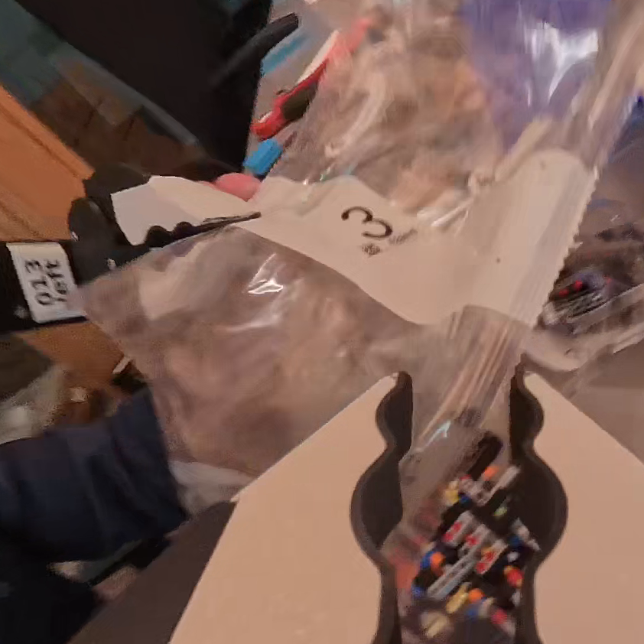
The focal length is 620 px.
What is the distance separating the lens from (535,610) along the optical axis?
0.07m

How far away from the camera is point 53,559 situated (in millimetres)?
587

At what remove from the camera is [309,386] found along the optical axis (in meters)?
0.20

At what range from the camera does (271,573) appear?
0.08 m

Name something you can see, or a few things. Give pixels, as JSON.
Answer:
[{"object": "clear plastic parts bag", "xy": [361, 275]}]

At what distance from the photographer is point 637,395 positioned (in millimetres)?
372

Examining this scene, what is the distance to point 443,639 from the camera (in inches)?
13.49
